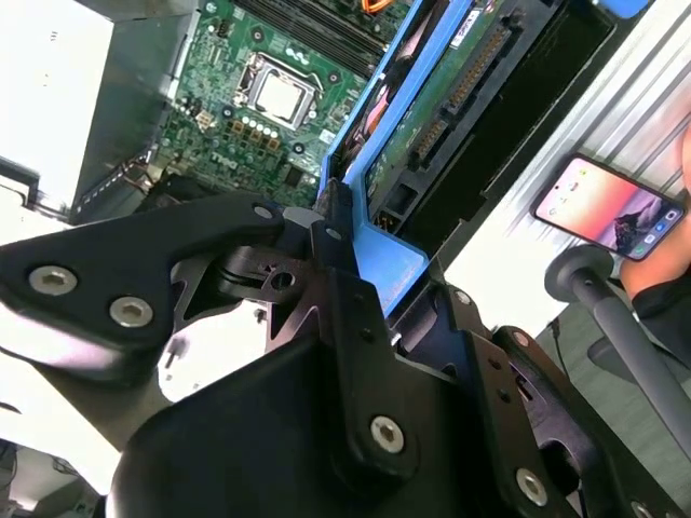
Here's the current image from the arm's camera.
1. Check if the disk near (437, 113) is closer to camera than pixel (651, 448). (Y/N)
Y
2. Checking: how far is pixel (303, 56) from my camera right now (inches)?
15.0 inches
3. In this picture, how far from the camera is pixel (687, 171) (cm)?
44.4 centimeters
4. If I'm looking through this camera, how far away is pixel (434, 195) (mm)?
132 millimeters
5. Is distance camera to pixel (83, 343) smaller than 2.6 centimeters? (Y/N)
N
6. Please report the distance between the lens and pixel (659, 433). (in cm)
200.0 centimeters
